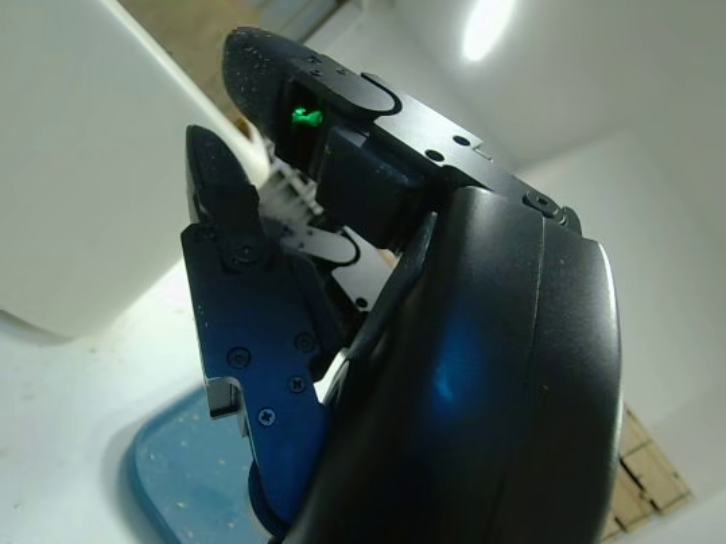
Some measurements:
Question: Estimate depth: the spot at (210, 199). Give it in centimetres. Leave out the unit.
Answer: 9.2

Question: Report the depth value at the spot at (585, 3). Give it in centimetres. Leave out the unit.
Answer: 235.0

Question: Depth reading at the spot at (18, 481)? Give it in centimetres. Leave out the unit.
Answer: 16.3

Question: In this picture, how far from the camera is the spot at (621, 201)? Give it in centimetres. Leave out the unit.
Answer: 302.7

Question: Which one is more in the foreground, the spot at (705, 57) or the spot at (345, 121)?
Answer: spot at (345, 121)

